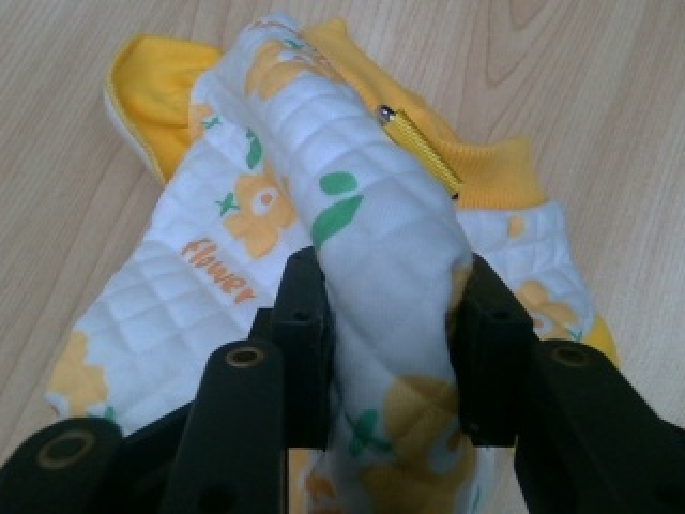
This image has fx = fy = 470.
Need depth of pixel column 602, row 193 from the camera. 0.183 meters
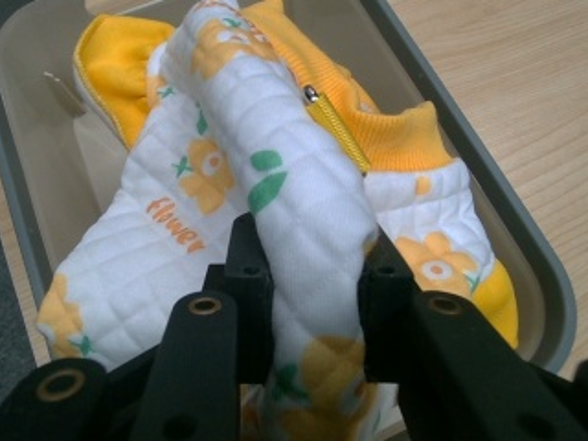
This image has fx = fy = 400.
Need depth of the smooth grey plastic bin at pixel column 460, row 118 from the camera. 0.182 meters
